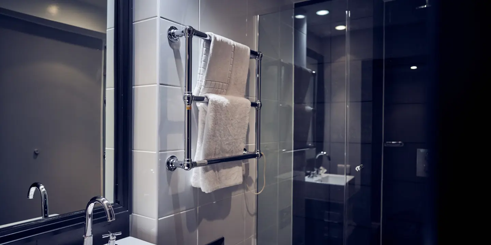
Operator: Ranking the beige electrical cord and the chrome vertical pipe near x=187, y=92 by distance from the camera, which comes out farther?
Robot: The beige electrical cord.
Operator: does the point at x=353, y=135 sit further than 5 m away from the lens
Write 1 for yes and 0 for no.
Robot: 0
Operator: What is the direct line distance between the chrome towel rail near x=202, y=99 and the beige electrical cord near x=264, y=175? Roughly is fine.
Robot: ~0.8 m.
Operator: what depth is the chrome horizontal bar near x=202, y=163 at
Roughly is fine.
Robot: ~1.9 m.
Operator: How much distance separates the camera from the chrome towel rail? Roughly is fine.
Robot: ~2.0 m.
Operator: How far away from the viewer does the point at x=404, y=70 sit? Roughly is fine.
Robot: ~2.2 m.
